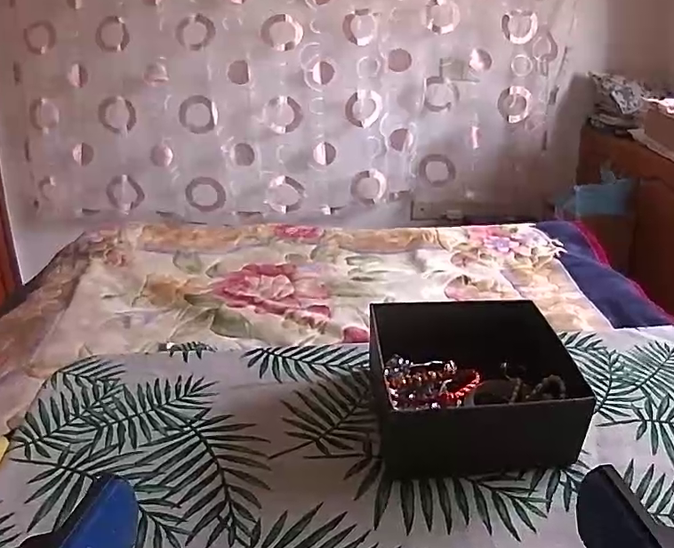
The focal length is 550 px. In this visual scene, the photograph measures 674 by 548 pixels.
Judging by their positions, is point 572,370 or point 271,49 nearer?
point 572,370

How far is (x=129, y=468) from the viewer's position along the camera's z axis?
322 mm

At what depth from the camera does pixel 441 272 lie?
4.302 ft

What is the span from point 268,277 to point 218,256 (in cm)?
17.1

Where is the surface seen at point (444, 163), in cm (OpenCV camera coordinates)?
(43.6, -46.0, 219.4)

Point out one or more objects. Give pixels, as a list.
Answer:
- red bead strand (431, 381)
- black box (479, 396)

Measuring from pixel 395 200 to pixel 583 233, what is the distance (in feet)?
2.964

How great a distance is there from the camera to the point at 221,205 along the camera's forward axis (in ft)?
7.142

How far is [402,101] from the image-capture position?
6.864 ft

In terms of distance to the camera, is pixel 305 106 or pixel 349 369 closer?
pixel 349 369

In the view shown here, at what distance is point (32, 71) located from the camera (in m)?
1.840

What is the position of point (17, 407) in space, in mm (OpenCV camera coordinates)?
(-481, 189, 700)

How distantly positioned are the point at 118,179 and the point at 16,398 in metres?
1.518

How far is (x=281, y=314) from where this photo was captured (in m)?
1.093

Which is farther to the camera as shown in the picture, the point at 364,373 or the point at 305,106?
the point at 305,106

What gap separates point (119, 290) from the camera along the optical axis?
115.6 centimetres

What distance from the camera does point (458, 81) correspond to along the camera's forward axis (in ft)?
6.761

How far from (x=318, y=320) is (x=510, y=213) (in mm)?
1469
